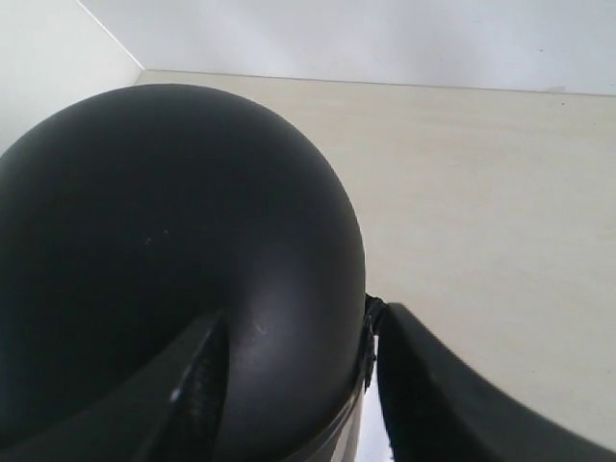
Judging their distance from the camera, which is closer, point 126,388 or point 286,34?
point 126,388

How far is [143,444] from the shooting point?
6.2 cm

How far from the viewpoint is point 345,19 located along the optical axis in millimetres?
648

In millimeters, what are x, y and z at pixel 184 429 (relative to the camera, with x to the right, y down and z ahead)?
(-20, 36, 79)

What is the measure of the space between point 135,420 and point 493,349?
465 mm

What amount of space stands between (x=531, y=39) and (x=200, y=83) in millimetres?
647

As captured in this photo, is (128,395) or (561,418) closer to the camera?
(128,395)

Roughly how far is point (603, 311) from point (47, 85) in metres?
0.94

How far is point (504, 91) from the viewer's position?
2.065 ft

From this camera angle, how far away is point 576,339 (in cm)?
44.4

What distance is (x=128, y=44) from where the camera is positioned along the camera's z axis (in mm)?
1023

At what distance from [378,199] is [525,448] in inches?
22.49

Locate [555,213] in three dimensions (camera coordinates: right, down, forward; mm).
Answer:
(268, 3, 515)

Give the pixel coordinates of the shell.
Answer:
(165, 242)

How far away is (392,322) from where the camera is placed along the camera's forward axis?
106 millimetres

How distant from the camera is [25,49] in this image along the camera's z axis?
848mm

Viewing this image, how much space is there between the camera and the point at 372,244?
59.6 centimetres
